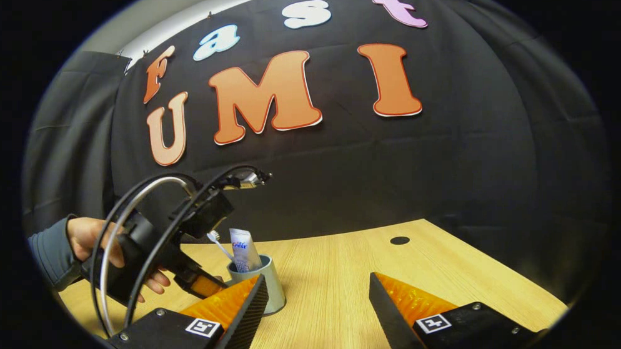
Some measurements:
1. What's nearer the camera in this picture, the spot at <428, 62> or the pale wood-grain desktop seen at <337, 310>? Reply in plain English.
The pale wood-grain desktop seen at <337, 310> is closer to the camera.
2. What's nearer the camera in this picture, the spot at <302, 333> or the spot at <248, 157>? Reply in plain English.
The spot at <302, 333> is closer to the camera.
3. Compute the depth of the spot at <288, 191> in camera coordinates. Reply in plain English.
The spot at <288, 191> sits about 61.6 cm away.
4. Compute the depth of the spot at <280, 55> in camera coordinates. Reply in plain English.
Approximately 56.3 cm.
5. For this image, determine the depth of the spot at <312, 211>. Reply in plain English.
Approximately 61.5 cm.
